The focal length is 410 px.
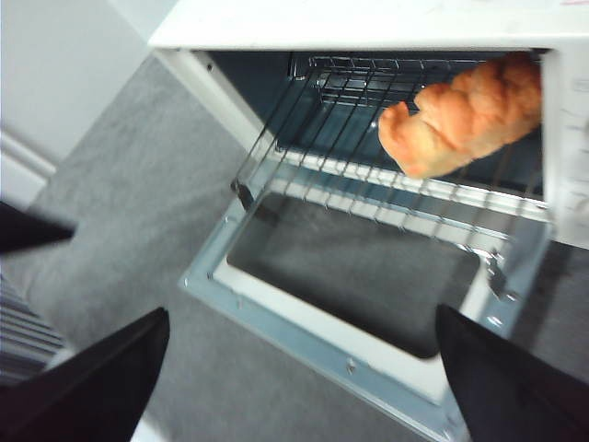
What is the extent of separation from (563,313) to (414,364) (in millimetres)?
112

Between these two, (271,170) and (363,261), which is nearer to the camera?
(363,261)

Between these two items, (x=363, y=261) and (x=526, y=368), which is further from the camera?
(x=363, y=261)

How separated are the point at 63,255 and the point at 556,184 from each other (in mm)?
616

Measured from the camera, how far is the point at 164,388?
0.411 m

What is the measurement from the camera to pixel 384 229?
0.389m

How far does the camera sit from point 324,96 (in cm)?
46.5

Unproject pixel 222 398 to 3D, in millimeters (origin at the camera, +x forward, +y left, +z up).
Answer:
(377, 72, -162)

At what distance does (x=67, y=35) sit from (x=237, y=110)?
3.929 feet

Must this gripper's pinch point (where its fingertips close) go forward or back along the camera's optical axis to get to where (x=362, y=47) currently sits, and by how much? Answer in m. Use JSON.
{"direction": "forward", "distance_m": 0.093}

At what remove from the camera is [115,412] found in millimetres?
94

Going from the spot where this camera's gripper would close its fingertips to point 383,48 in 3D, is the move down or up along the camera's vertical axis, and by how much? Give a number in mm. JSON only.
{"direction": "up", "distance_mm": 116}

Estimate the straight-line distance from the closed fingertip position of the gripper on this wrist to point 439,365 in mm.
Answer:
188

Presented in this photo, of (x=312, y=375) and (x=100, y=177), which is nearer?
(x=312, y=375)

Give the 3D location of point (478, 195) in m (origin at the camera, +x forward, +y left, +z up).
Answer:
(0.307, -0.130, 0.018)

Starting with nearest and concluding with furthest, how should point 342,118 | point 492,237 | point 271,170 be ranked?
1. point 492,237
2. point 342,118
3. point 271,170

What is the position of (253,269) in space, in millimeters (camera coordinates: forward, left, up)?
(437, 51, -52)

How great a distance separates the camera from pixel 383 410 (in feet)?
0.905

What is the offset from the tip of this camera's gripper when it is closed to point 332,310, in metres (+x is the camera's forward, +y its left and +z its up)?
(0.249, -0.027, -0.052)

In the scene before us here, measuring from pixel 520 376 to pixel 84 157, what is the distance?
782 mm

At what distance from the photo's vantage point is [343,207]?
1.339ft

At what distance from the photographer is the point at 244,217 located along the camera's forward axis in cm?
44.3

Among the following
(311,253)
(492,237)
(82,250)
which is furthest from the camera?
(82,250)

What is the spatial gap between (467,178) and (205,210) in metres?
0.317

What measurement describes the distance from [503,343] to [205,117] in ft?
1.918

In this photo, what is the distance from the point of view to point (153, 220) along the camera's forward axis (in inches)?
21.76

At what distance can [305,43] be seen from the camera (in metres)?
0.235
